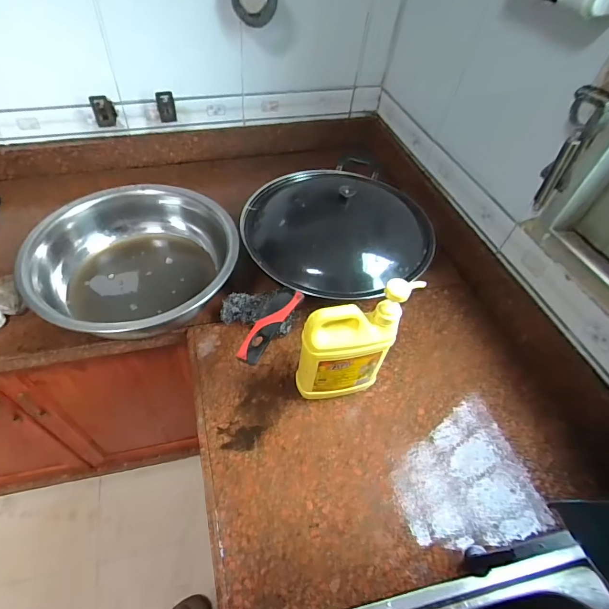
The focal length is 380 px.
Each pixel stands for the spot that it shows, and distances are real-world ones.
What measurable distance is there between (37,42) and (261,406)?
2.886 ft

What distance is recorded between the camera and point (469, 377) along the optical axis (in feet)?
2.235

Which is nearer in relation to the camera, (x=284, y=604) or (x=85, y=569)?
(x=284, y=604)

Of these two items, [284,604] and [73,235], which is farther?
[73,235]

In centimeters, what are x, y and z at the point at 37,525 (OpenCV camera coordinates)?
(-82.8, 68.4, 105.2)

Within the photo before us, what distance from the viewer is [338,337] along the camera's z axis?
0.493m

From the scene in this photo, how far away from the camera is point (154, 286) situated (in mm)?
717

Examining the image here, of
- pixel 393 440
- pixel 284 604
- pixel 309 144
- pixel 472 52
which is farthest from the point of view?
pixel 309 144

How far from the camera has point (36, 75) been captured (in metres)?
0.804

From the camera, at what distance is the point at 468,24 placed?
0.760 metres

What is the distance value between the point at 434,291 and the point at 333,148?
560mm

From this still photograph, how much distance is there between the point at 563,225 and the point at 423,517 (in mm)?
496

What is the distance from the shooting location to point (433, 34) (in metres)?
0.844

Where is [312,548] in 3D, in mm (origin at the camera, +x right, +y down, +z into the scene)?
(8, 326, 487)

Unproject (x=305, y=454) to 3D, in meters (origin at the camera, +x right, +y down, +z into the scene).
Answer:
(-0.001, 0.229, 0.563)

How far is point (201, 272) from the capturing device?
740 mm

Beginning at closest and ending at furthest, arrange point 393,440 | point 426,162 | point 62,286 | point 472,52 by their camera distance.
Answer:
point 393,440, point 62,286, point 472,52, point 426,162

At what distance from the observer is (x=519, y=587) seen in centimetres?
50.9

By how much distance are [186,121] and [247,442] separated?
825mm

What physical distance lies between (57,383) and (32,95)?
2.154 ft

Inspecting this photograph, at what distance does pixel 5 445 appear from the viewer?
2.926 feet

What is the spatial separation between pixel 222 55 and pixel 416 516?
1.006 meters

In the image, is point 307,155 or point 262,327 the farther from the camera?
point 307,155
